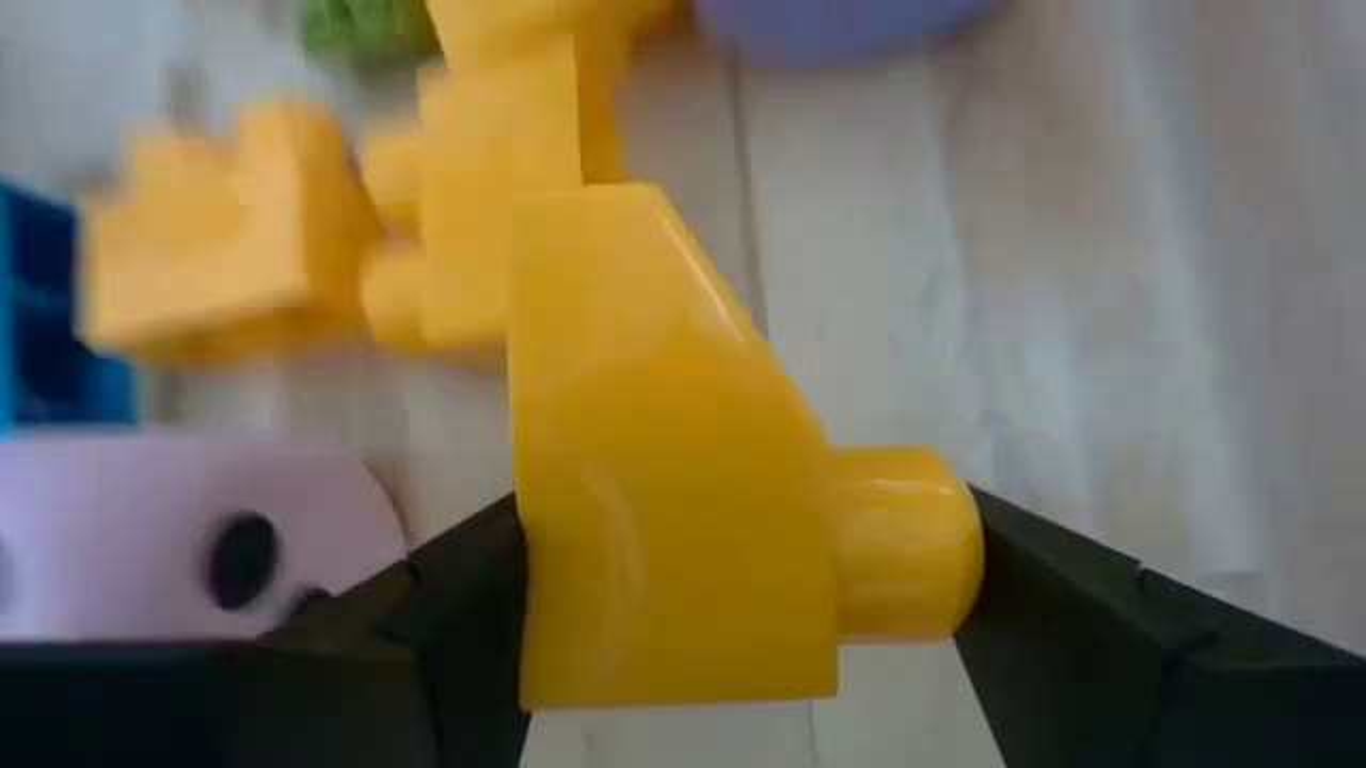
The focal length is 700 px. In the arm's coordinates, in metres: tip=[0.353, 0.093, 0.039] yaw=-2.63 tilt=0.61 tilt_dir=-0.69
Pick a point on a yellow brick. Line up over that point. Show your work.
Yellow brick: pixel (671, 532)
Spot straight below the gripper: (751, 503)
Error right in the image ~ -0.005 m
Error up in the image ~ -0.005 m
Image right, in the arm's axes = (cos(yaw), sin(yaw)) = (cos(-2.63), sin(-2.63)) = (-0.872, -0.490)
Image up, in the arm's axes = (-sin(yaw), cos(yaw)) = (0.490, -0.872)
Move = error right * image right + error up * image up = -0.005 * (-0.872, -0.490) + (-0.005) * (0.490, -0.872) = (0.002, 0.007) m
New position = tip + move = (0.353, 0.093) + (0.002, 0.007) = (0.355, 0.100) m
Distance to move = sqrt(0.002**2 + 0.007**2) = 0.007 m
Lined up already (within 0.02 m)? 0.007 < 0.02, so yes
